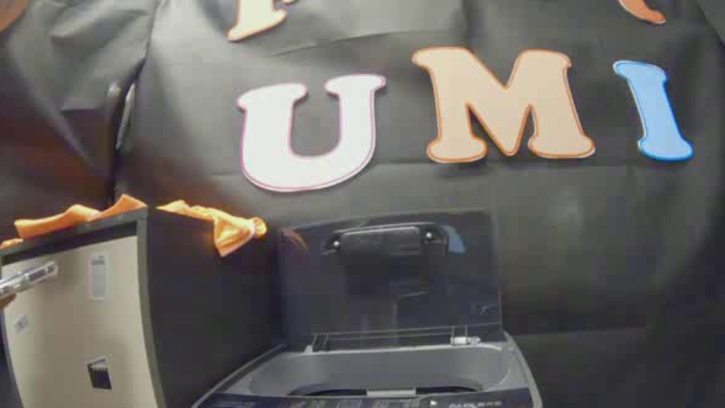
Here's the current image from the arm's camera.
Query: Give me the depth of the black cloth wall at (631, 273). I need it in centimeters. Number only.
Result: 71.4
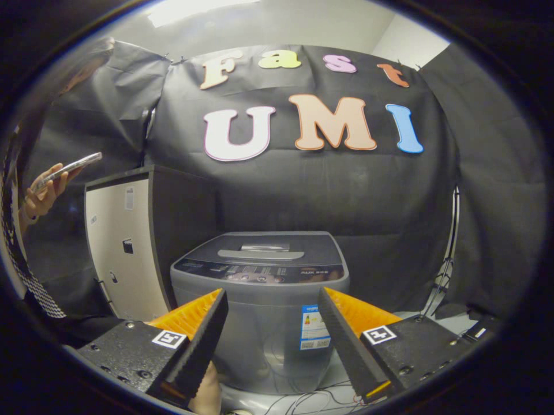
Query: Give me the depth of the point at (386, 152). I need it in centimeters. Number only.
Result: 39.9
